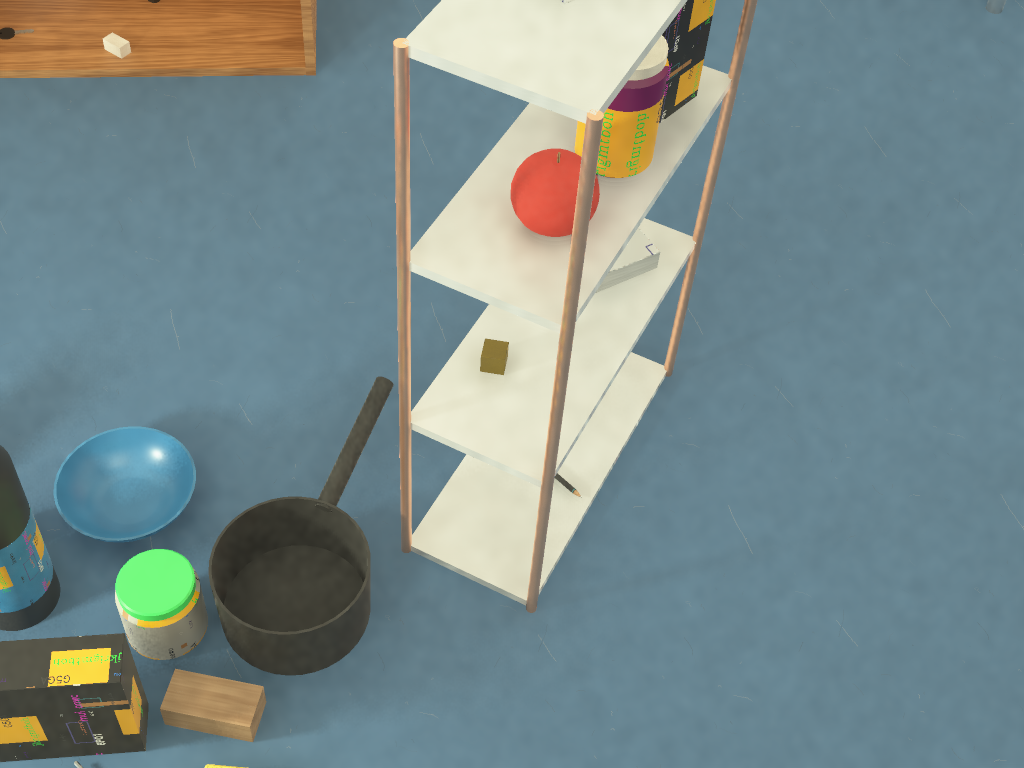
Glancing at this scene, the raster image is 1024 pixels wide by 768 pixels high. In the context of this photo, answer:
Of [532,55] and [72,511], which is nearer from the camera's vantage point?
[532,55]

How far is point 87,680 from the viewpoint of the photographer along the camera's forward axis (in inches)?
50.73

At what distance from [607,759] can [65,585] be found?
62.7 cm

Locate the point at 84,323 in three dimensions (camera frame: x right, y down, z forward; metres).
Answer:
(-0.551, -0.078, 1.767)

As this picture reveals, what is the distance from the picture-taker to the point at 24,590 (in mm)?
1440

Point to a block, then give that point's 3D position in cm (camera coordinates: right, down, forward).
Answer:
(213, 705), at (-30.6, 33.0, 140.7)

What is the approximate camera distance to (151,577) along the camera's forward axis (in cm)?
142.9

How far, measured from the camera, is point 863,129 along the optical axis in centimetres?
209.5

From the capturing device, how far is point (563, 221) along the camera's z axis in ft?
3.919

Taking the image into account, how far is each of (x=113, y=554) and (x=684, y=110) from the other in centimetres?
80.1

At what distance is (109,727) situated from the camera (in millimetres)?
1359

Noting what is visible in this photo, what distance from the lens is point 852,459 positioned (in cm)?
169.6

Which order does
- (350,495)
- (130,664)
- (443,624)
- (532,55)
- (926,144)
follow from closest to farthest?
(532,55) → (130,664) → (443,624) → (350,495) → (926,144)

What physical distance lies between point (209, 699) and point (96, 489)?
12.89 inches

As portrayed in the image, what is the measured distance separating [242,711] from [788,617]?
611 millimetres

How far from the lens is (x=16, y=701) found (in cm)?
129.7

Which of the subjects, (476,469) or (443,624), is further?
(476,469)

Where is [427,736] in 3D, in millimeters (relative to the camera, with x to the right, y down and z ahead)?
(-89, 369, 1437)
